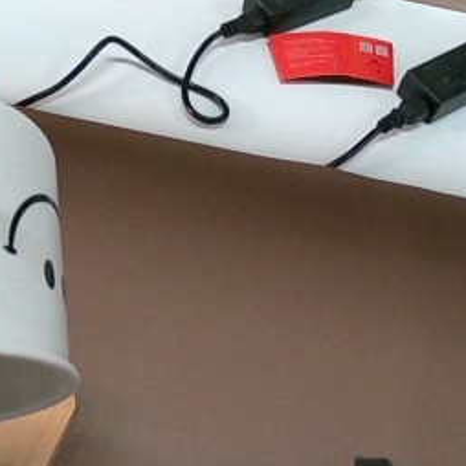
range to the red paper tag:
0.66 m.
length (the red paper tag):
0.11 m.
